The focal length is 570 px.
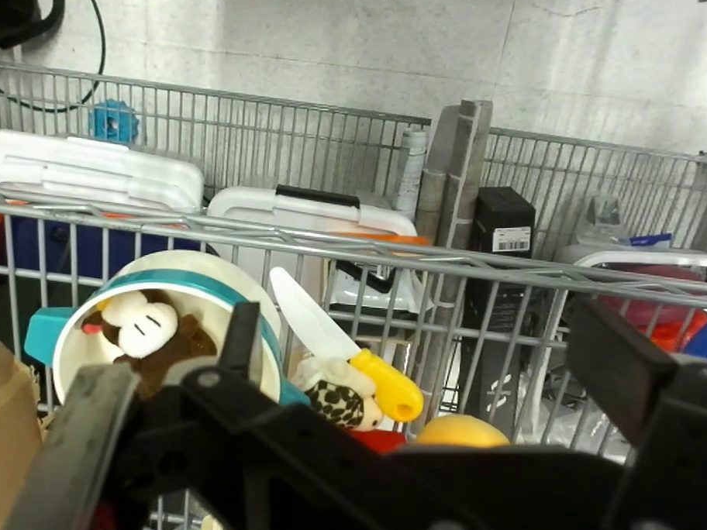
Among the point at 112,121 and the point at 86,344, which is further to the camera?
the point at 112,121

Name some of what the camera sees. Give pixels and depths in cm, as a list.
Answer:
- white-bladed knife (309, 316): 35.6 cm

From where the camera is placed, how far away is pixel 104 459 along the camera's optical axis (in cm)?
8.8

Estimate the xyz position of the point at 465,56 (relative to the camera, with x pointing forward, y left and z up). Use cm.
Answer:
(99.5, -19.2, 36.1)

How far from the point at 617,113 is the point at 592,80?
0.08 metres

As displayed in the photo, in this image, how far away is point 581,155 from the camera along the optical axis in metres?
0.97

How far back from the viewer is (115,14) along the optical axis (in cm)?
95.5

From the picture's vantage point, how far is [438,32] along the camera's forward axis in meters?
0.98

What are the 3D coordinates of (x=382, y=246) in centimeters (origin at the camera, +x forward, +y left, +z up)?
(35.8, -1.8, 1.2)

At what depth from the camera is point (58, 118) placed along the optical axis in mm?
1001

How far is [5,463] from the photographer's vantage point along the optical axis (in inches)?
14.31

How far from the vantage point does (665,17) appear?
98.2 cm

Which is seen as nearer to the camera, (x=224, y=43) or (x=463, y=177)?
(x=463, y=177)

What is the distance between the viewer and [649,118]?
104.3cm

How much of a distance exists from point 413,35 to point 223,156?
0.39m

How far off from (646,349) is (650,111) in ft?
3.46

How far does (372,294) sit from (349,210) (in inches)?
4.66

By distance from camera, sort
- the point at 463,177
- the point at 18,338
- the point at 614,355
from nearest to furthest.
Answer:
the point at 614,355 < the point at 18,338 < the point at 463,177
